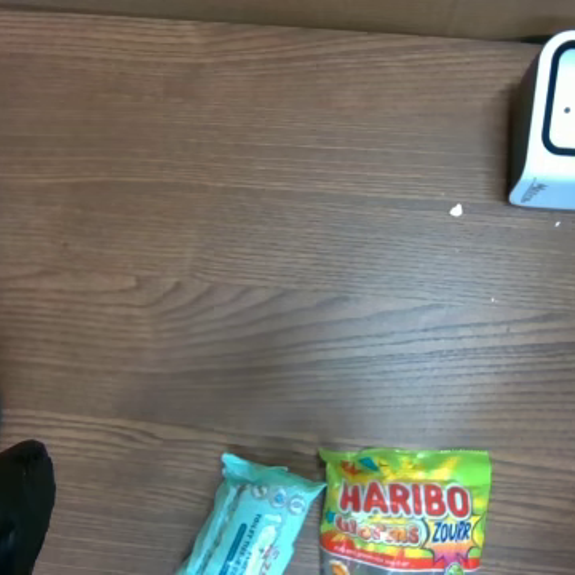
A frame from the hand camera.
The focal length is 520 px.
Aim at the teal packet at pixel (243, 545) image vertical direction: down
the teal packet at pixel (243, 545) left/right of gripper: left
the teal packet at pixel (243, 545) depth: 388 millimeters
